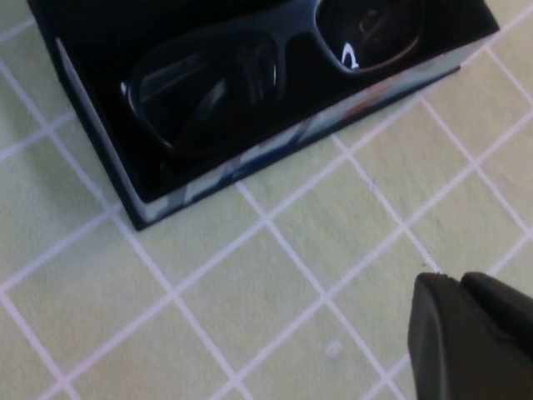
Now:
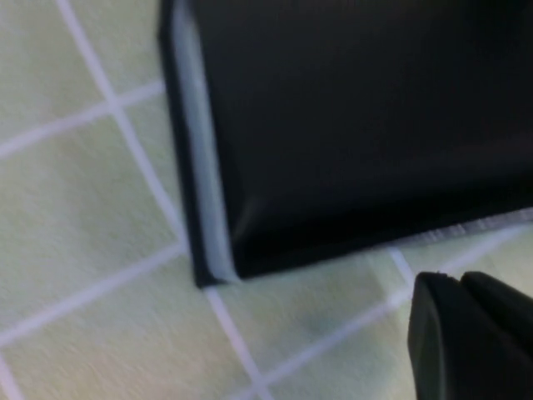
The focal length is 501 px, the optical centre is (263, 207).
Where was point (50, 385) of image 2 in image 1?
[36, 306]
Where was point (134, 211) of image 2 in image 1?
[73, 195]
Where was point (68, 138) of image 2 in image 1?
[25, 156]
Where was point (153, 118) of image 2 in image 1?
[77, 135]
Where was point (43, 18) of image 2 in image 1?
out of view
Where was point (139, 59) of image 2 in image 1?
[63, 99]
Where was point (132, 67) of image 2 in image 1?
[59, 105]
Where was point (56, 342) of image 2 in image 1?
[36, 281]
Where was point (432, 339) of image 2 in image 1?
on the gripper
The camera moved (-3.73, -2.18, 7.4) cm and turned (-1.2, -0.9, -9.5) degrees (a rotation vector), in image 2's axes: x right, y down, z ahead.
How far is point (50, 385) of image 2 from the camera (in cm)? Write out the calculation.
Same point in image 1: (36, 306)
Lens distortion: small
Corrected for the turn = (36, 306) rotated by (1.2, 0.9, 9.5) degrees = (34, 257)
Parallax in y = 257 − 385 = -128 px
Pixels from centre = 257 − 207 = 50 px
Depth = (focal length × move down − pixels from centre × move ahead) / parallax = (501 × (-2.18) − 50 × 7.4) / (-128) = (-1092.18 − 370) / (-128) = -1462.18 / (-128) = 11.4 cm
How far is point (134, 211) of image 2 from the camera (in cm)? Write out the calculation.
Same point in image 1: (73, 195)
Lens distortion: small
Corrected for the turn = (73, 195) rotated by (1.2, 0.9, 9.5) degrees = (87, 154)
Parallax in y = 154 − 211 = -57 px
Pixels from centre = 154 − 207 = -53 px
Depth = (focal length × move down − pixels from centre × move ahead) / parallax = (501 × (-2.18) − (-53) × 7.4) / (-57) = (-1092.18 − (-392.2)) / (-57) = -699.98 / (-57) = 12.3 cm
